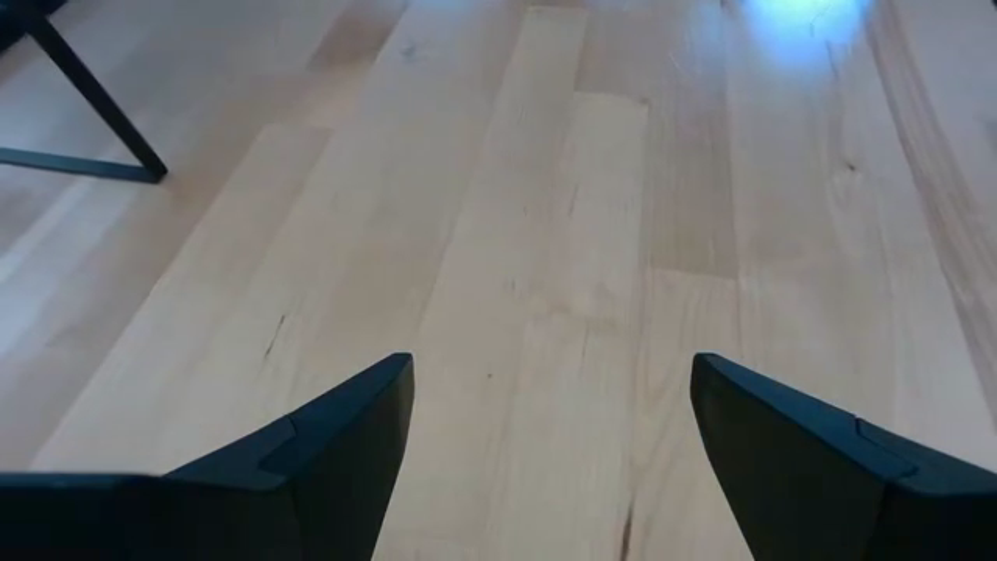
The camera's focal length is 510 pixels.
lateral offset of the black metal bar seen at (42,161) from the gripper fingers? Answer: 28.9 cm left
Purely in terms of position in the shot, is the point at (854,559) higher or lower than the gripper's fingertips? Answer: lower
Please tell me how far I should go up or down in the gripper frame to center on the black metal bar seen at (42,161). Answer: 2.3 cm up
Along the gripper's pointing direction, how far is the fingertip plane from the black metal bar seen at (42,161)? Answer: 21.2 cm
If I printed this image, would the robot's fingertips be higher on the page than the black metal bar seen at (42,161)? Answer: no
